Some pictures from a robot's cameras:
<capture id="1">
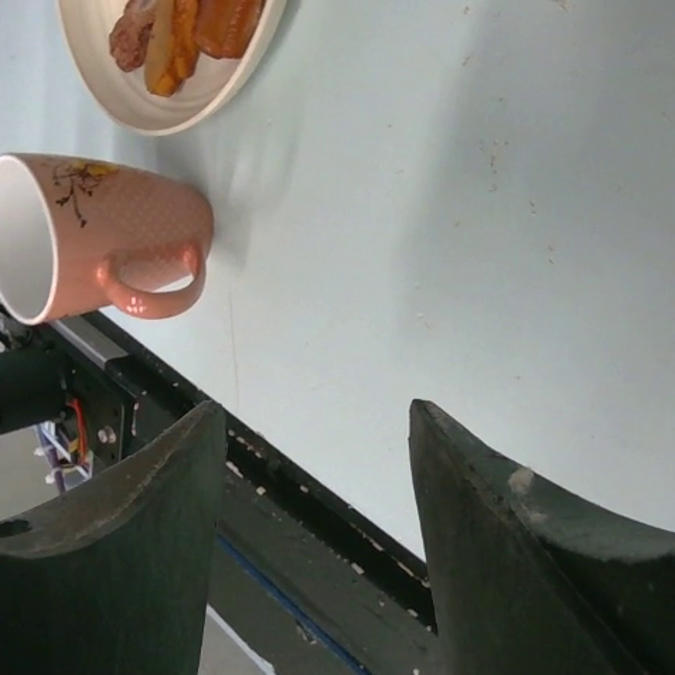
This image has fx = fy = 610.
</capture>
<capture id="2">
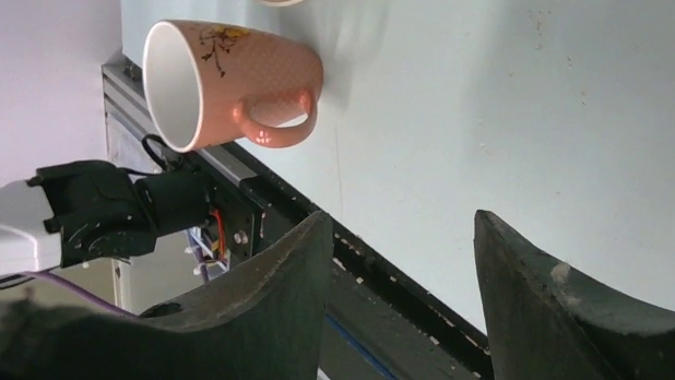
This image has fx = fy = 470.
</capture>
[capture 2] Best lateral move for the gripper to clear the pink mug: right.
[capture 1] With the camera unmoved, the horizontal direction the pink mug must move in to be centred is right.
